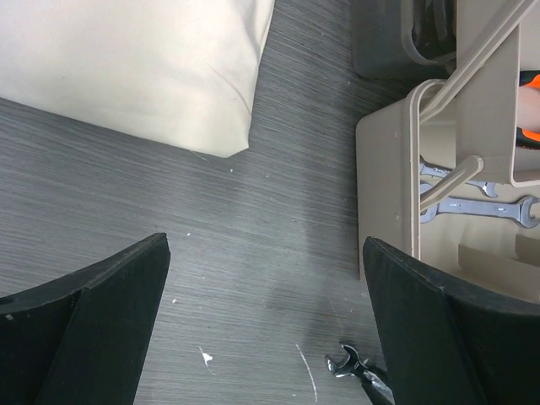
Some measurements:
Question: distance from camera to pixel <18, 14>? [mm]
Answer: 213 mm.

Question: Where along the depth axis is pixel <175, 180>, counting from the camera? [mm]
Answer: Close to 303 mm.

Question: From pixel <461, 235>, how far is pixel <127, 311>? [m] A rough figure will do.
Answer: Just about 0.42 m.

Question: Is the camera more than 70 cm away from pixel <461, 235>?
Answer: No.

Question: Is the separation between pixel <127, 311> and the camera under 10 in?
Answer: Yes.

